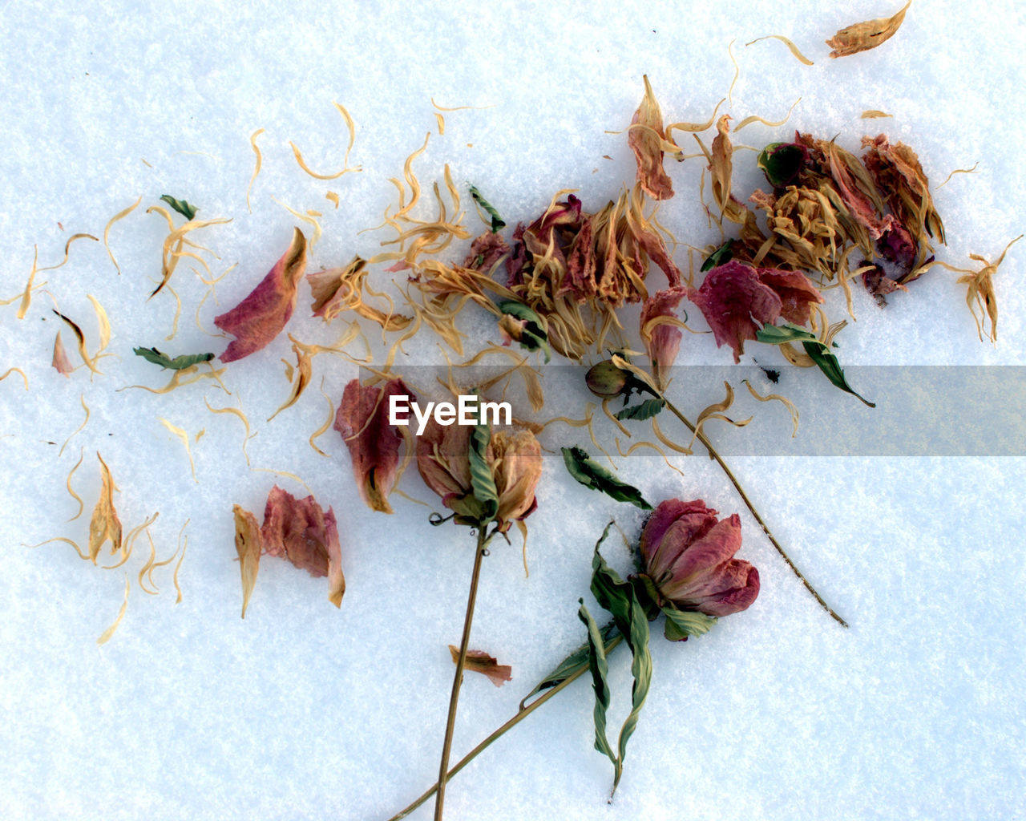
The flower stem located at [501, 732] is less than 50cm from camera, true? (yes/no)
yes
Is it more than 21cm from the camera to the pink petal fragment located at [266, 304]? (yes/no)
yes
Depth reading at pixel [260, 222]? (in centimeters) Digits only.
37.1
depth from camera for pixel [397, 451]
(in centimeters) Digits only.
36.9
